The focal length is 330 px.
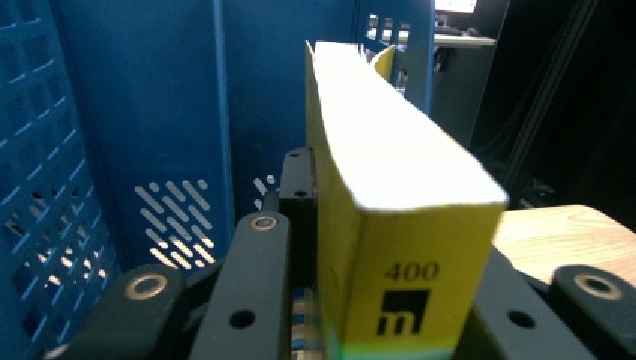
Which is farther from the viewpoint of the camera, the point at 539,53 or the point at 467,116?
the point at 467,116

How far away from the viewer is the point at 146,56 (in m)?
0.183

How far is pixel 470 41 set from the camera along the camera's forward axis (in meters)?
1.455

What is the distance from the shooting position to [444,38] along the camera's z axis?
1.445 metres

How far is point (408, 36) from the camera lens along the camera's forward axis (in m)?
0.146

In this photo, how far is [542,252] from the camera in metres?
0.405

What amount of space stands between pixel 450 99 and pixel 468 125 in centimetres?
21.7

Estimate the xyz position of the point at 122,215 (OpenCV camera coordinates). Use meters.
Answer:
(-0.139, 0.025, 0.230)

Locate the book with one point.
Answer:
(398,225)

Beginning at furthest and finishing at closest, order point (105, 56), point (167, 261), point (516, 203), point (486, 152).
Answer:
1. point (486, 152)
2. point (516, 203)
3. point (167, 261)
4. point (105, 56)

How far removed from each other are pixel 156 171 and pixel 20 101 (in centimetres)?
9.2

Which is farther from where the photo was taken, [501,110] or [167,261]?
[501,110]

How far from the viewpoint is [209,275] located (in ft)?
0.239

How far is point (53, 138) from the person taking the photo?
0.507 ft

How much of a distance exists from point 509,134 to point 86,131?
1.754 meters

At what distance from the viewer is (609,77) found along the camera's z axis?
116.2cm

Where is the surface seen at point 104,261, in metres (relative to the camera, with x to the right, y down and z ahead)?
(-0.135, 0.052, 0.204)

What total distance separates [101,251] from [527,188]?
5.719 feet
